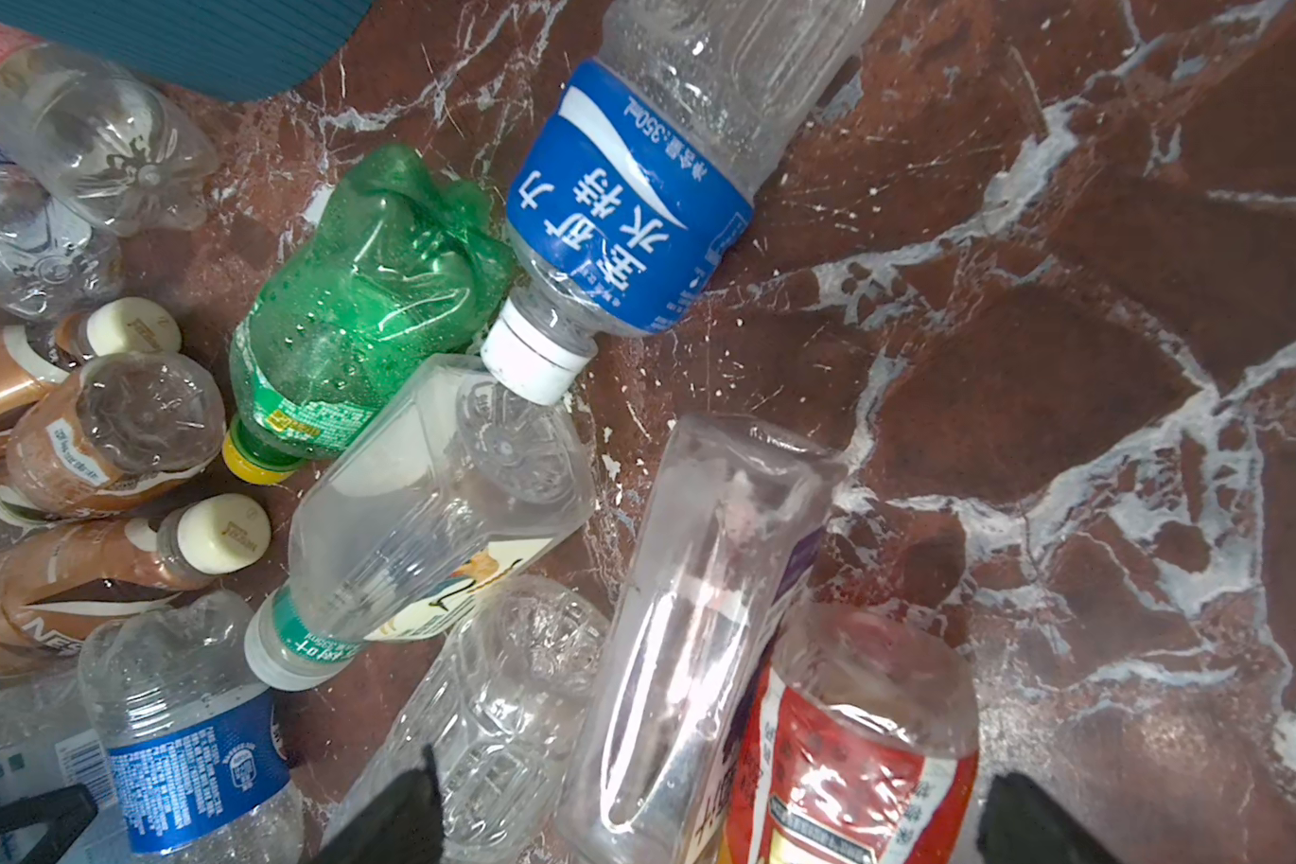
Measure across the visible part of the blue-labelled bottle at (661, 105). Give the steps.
True span ≈ 5.5 cm
Opposite edges: (590, 60), (769, 174)
Span in pixels = √((769 - 590)² + (174 - 60)²) = 212 px
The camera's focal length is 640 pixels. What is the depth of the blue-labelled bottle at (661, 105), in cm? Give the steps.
Depth = focal length · true span / span in pixels = 640 · 5.5 / 212 = 16.6 cm
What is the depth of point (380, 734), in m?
0.29
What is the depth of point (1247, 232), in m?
0.17
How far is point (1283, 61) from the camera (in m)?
0.17
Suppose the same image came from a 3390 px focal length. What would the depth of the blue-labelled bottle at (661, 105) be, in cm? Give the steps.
Depth = focal length · true span / span in pixels = 3390 · 5.5 / 212 = 87.9 cm
